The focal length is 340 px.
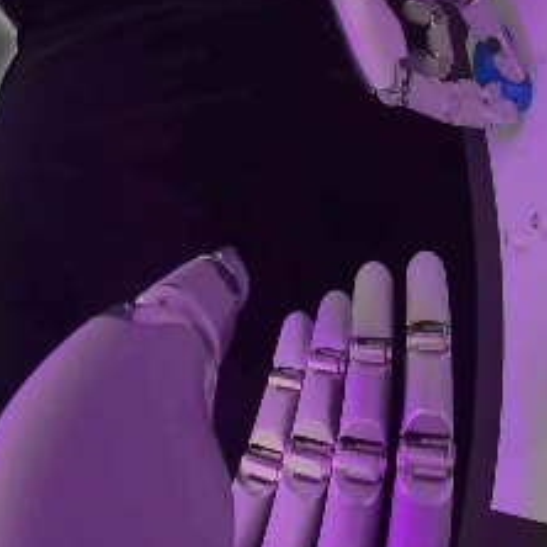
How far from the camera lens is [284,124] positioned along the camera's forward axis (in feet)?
2.625

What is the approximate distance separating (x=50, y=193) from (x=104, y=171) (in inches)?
8.37

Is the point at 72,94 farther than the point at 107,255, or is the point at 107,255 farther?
the point at 72,94

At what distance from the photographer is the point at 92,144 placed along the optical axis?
2.997 feet

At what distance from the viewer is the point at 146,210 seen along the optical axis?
30.86 inches

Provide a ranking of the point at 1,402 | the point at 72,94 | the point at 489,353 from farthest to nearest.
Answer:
the point at 72,94 → the point at 1,402 → the point at 489,353

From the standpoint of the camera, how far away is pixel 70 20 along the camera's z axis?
1265 millimetres

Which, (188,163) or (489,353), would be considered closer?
(489,353)

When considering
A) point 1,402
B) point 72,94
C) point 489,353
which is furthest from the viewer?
point 72,94

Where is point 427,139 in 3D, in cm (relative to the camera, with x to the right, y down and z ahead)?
(35.0, -25.0, 72.8)

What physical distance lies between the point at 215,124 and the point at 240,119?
63 mm

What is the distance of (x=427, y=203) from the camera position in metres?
0.679

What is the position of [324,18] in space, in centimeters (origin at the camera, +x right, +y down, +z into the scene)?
(17.3, -60.1, 92.4)

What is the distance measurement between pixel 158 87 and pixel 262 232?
1.758 feet

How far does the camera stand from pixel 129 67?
1002 mm

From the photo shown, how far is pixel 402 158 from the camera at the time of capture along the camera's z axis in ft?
2.365

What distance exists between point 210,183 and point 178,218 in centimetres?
9.9

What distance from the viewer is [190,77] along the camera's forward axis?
0.918 metres

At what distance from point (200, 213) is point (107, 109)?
51.0 cm

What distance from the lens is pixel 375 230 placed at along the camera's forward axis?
0.674 meters

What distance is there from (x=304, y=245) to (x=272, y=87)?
38.0cm

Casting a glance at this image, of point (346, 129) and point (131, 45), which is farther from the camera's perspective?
point (131, 45)

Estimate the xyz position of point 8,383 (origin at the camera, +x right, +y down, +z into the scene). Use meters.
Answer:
(-0.716, 0.209, 0.693)
